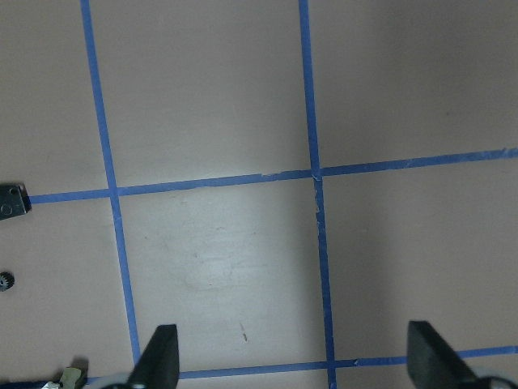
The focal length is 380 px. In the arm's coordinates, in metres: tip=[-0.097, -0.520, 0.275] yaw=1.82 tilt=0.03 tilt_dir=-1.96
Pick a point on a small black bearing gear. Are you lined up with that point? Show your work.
Small black bearing gear: at (6, 277)
Spot straight below the gripper: (280, 222)
Offset right in the picture ≈ -0.337 m
Offset up in the picture ≈ -0.063 m
Picture right, in the arm's axes = (cos(yaw), sin(yaw)) = (cos(1.82), sin(1.82)) = (-0.247, 0.969)
Picture up, in the arm's axes = (-sin(yaw), cos(yaw)) = (-0.969, -0.247)
Move = offset right * picture right + offset up * picture up = -0.337 * (-0.247, 0.969) + (-0.063) * (-0.969, -0.247) = (0.144, -0.311) m
Goal = tip + move = (-0.097, -0.520) + (0.144, -0.311) = (0.047, -0.831) m
Distance to move = sqrt(0.144^2 + (-0.311)^2) = 0.343 m
Lined up (within 0.02 m)? 0.343 >= 0.02, so no
